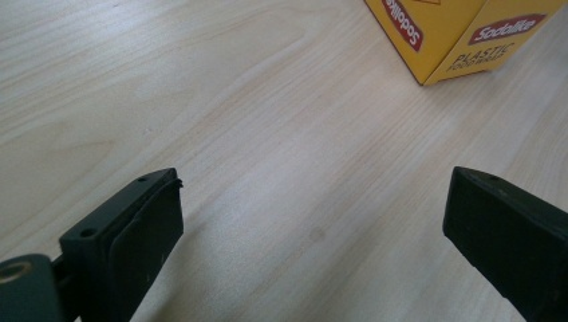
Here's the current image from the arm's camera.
**Question:** How much is the distance from the spot at pixel (118, 12) to the spot at pixel (63, 95) in inches? Digits only.
**Answer:** 2.2

**Question:** How much is the distance from the spot at pixel (425, 215) to the spot at pixel (458, 47) in inches? Digits only.
**Answer:** 3.2

**Question:** How much is the distance from the spot at pixel (86, 199) to the spot at pixel (429, 200) in inches? Digits only.
**Answer:** 5.7

**Question:** How far does the camera sit from the spot at pixel (63, 95) in inches? Digits only.
**Answer:** 5.1

